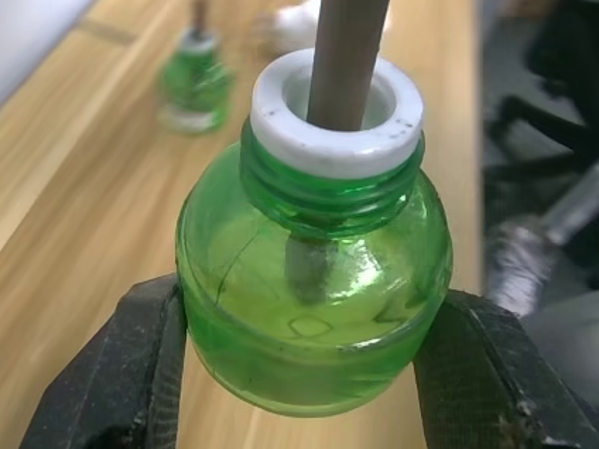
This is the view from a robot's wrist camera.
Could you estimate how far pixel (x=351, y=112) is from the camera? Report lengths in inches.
2.8 inches.

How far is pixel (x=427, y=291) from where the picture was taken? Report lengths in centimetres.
8.4 centimetres.

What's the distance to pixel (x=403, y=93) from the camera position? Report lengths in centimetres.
7.3 centimetres.

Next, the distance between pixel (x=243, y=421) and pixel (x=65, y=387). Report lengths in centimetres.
16.2 centimetres.

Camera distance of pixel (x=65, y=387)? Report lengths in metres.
0.064 metres.

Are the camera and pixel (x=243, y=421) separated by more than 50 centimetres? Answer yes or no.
No.

